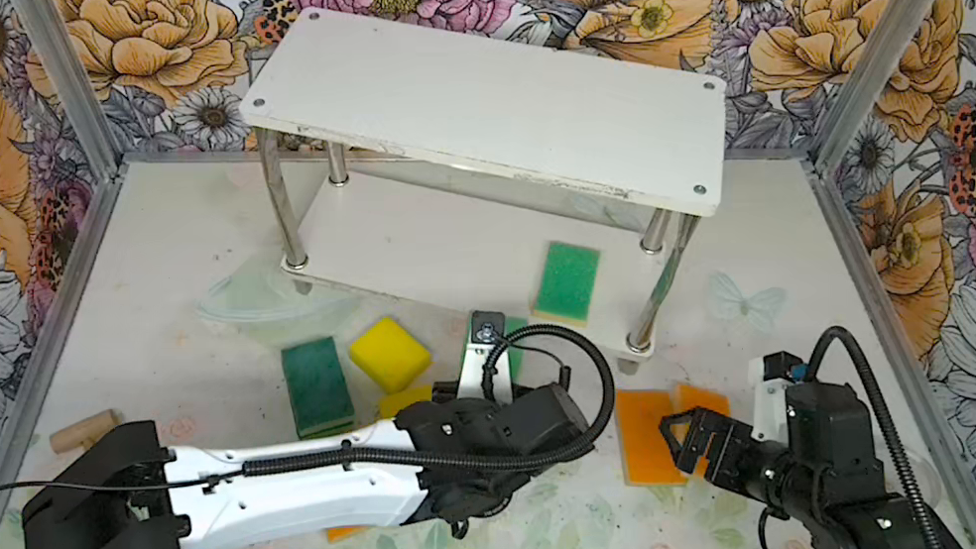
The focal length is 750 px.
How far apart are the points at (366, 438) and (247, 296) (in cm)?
57.1
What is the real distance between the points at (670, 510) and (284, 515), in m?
0.555
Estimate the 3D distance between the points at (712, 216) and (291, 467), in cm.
46.4
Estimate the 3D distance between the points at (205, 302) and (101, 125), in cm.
37.7
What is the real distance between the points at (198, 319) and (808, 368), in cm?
76.0
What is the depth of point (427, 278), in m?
1.012
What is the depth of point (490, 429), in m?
0.613
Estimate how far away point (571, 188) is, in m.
0.744
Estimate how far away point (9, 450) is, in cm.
97.0
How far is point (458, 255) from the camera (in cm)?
103.6
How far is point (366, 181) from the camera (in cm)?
113.0
